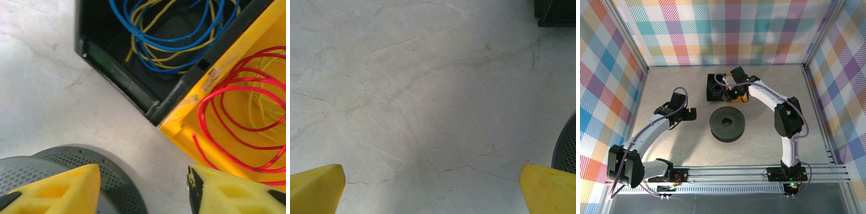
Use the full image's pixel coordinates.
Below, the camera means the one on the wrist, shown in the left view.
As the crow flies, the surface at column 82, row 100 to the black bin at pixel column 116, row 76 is 2.7 in.
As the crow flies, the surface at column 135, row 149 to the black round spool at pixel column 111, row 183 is 1.8 in.
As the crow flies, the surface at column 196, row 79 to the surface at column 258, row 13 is 2.4 in.
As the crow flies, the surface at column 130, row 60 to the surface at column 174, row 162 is 4.8 in.
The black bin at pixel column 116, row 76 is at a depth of 6.6 in.
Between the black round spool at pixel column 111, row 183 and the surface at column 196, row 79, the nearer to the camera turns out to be the surface at column 196, row 79.
